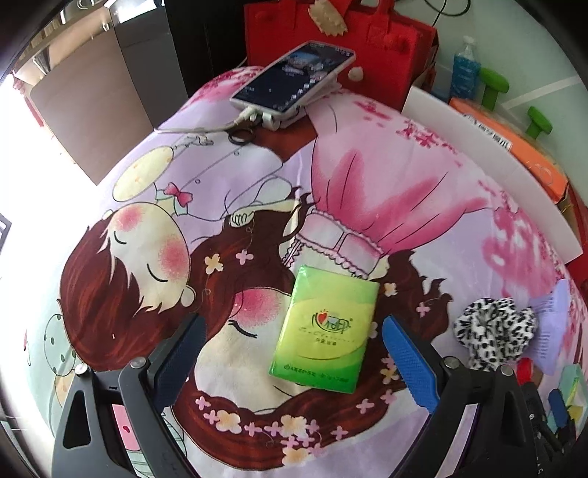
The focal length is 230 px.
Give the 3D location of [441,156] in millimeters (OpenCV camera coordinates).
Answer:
(169, -110, 199)

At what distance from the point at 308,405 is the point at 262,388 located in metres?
0.030

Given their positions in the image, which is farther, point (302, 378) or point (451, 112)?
point (451, 112)

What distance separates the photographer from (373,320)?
134 mm

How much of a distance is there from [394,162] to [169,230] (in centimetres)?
20.2

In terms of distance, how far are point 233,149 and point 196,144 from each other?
1.40 inches

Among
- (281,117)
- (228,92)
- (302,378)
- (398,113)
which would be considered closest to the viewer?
(302,378)

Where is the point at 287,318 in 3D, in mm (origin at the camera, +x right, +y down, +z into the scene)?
(-3, 35, 117)

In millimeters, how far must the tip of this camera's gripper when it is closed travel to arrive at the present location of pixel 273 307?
13

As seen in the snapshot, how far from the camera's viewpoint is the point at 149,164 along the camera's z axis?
0.160 m

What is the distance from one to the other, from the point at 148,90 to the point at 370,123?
1.829 ft

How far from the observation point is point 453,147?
0.212 m

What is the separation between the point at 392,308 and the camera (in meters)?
0.137

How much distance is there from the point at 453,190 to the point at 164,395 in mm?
265

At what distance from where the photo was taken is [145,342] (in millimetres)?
124

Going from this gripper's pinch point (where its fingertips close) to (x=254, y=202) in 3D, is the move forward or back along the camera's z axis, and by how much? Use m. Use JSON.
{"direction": "forward", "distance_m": 0.028}

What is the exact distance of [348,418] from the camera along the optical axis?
0.362 ft

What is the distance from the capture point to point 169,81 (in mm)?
305

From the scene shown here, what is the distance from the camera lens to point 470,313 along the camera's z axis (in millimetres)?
110

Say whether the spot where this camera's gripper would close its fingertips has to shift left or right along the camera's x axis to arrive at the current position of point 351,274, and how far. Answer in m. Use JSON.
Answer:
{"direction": "right", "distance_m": 0.039}

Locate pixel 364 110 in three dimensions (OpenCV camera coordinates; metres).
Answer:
(0.085, -0.169, 0.221)

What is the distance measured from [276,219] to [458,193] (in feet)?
0.604

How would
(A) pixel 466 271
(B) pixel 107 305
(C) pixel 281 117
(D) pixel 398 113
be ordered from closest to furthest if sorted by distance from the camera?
(B) pixel 107 305, (A) pixel 466 271, (C) pixel 281 117, (D) pixel 398 113

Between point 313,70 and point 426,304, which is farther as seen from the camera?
point 313,70

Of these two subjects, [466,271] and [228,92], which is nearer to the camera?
[466,271]

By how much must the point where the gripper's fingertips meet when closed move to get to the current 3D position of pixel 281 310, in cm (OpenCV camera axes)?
(-0.7, 0.1, 0.5)

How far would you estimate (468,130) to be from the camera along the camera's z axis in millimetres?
197
